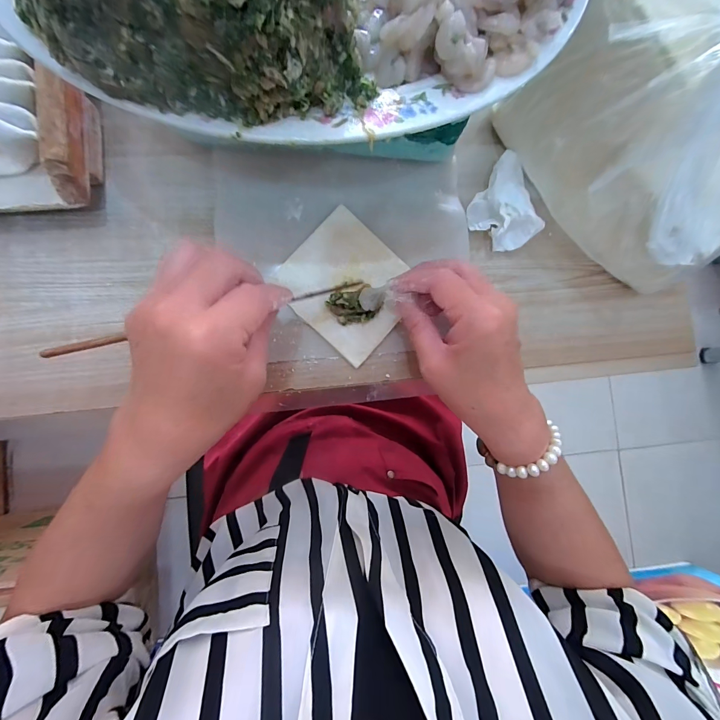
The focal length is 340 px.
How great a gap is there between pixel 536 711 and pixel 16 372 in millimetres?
391

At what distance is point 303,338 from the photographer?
27.8 cm

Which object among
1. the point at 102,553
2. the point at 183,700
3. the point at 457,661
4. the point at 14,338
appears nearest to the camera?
the point at 183,700

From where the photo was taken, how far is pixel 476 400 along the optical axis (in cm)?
22.0

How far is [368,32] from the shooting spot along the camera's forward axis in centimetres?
20.4

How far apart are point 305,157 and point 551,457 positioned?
297 mm

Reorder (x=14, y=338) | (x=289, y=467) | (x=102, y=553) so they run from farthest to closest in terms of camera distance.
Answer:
(x=289, y=467) > (x=14, y=338) > (x=102, y=553)

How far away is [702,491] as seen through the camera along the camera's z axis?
1216mm

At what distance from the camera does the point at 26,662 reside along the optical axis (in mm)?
191

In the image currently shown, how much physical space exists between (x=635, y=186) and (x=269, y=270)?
26.4 centimetres

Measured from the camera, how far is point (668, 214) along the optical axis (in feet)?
0.73

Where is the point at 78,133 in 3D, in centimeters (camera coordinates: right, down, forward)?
(-20.2, -16.2, 24.5)

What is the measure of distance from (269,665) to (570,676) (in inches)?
6.33

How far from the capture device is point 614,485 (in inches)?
43.38

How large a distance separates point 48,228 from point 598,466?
1.42m

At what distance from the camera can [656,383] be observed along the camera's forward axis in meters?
1.11

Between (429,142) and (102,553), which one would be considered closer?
(102,553)

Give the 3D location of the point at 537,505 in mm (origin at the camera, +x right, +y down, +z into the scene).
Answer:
(131, 107, 252)

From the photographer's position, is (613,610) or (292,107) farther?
(613,610)

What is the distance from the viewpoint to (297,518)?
0.30 metres

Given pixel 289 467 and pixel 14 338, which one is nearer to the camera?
pixel 14 338

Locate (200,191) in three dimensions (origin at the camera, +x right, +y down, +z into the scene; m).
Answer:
(-0.129, -0.136, 0.277)

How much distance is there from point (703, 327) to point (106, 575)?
5.535 feet
